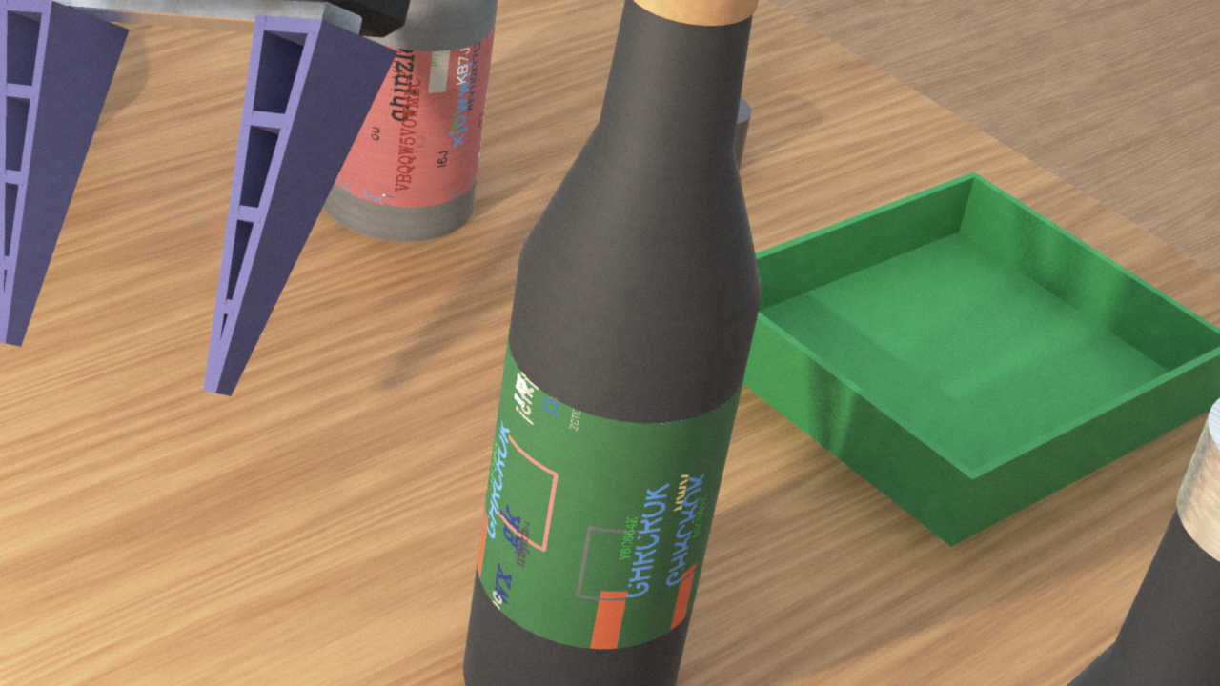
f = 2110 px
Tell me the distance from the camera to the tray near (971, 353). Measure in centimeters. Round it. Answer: approximately 75 cm
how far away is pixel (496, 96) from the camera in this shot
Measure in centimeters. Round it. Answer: approximately 86 cm
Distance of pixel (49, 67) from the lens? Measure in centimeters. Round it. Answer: approximately 53 cm
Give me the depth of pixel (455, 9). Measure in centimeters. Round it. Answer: approximately 71 cm
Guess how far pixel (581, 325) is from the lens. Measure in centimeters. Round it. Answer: approximately 49 cm
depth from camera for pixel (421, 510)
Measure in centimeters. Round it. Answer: approximately 64 cm
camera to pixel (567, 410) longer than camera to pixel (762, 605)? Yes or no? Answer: no
